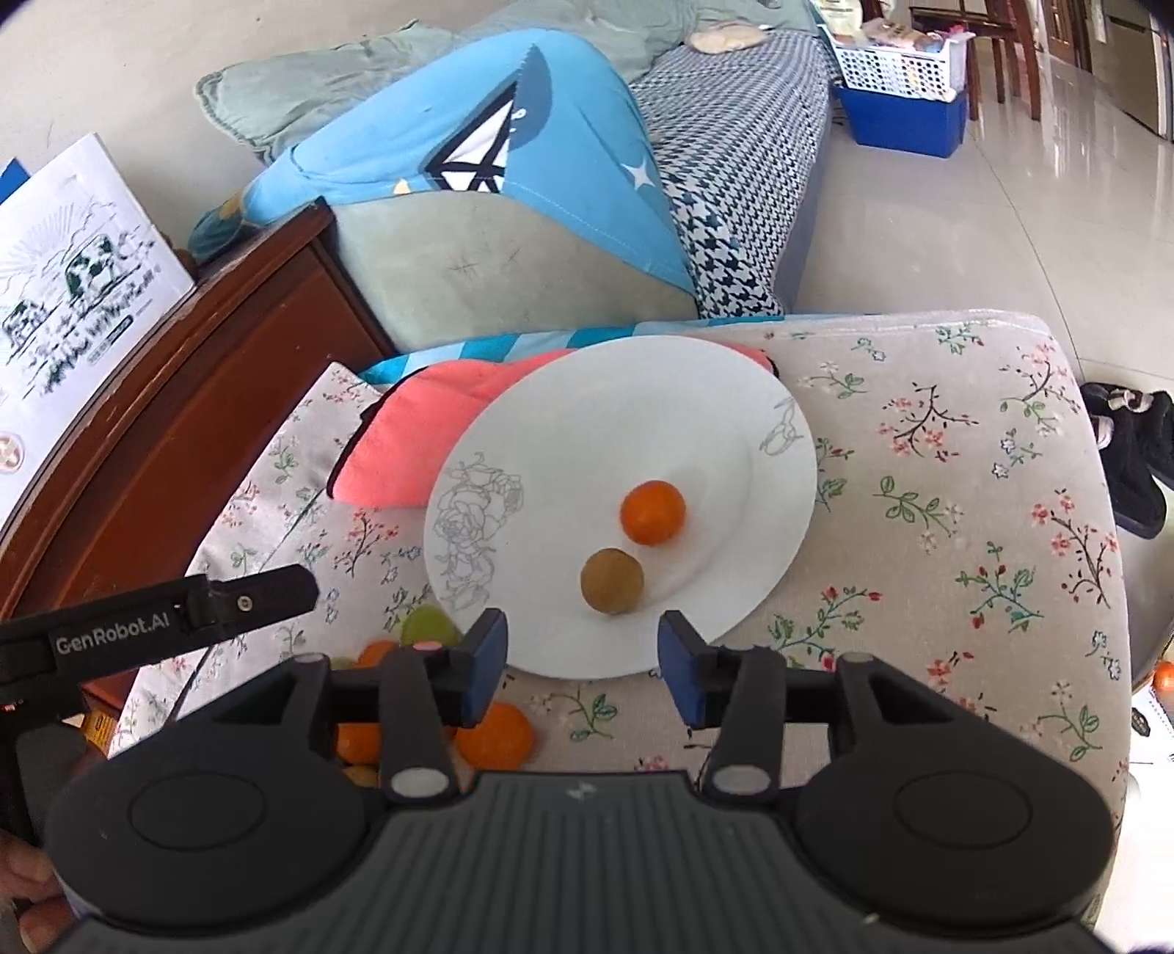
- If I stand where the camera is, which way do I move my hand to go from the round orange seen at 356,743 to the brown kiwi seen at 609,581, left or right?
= right
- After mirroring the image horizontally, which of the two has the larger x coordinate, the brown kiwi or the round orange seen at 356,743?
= the round orange
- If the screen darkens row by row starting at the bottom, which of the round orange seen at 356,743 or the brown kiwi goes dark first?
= the round orange
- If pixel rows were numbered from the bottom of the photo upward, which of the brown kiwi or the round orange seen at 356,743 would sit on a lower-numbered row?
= the round orange
